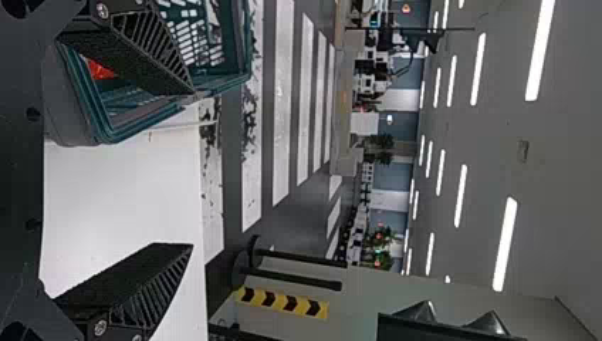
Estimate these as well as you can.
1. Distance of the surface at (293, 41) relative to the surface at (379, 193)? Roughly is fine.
Estimated: 1061 centimeters.
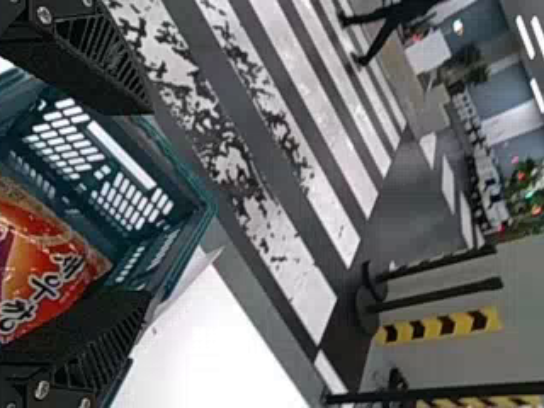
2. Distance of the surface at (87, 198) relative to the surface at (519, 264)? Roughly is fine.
Estimated: 284 centimeters.
